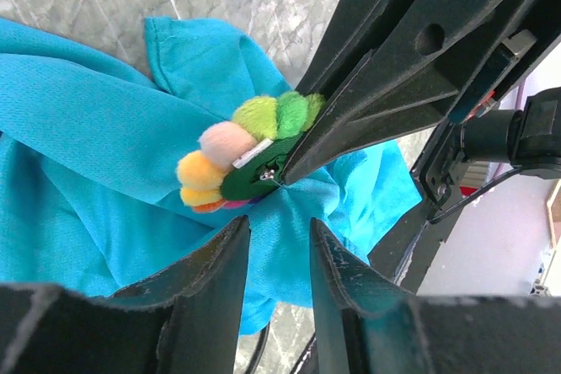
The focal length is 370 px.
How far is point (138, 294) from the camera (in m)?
0.07
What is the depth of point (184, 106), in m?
0.20
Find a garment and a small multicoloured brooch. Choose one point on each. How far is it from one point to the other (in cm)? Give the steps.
Garment: pixel (67, 134), depth ≈ 15.6 cm
Small multicoloured brooch: pixel (227, 172), depth ≈ 12.8 cm
Gap across the image ≈ 7.6 cm
Depth gap = 15.6 − 12.8 = 2.8 cm
Distance = √(gap across the image² + depth gap²) = √(7.6² + 2.8²) = 8.1 cm
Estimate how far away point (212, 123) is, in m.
0.21
